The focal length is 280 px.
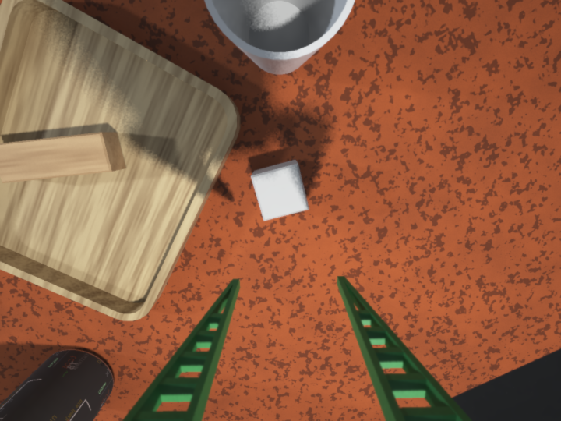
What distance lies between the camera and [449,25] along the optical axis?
0.636ft

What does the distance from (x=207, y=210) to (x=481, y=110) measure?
222 millimetres

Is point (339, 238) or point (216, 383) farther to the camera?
point (216, 383)

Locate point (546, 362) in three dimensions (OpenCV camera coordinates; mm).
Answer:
(1344, 770, 1413)

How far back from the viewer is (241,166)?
0.715ft

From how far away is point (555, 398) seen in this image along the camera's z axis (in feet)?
4.831

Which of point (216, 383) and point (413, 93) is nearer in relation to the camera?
point (413, 93)

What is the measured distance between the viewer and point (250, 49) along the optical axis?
0.402ft

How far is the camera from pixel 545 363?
141.4cm

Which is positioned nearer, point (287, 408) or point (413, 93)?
point (413, 93)

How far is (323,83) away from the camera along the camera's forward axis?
0.203 m

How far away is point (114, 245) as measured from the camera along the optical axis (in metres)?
0.231

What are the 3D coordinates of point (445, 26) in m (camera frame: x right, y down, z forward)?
(0.114, -0.128, 0.194)

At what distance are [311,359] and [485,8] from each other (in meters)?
0.309

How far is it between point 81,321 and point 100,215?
0.351ft

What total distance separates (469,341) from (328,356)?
0.433ft

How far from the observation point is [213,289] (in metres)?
0.245
